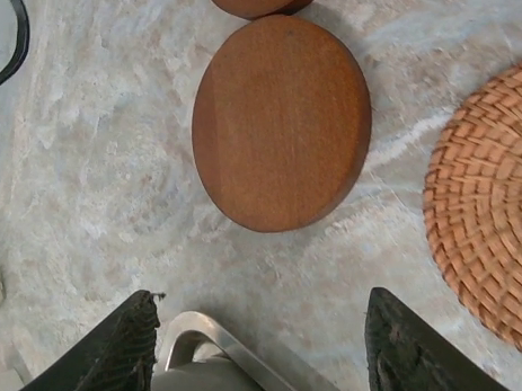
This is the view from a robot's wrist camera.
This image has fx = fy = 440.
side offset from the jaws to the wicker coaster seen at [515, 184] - 9 centimetres right
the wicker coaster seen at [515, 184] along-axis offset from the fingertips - 6 centimetres
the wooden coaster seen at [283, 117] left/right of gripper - right
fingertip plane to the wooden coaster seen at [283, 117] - 13 centimetres
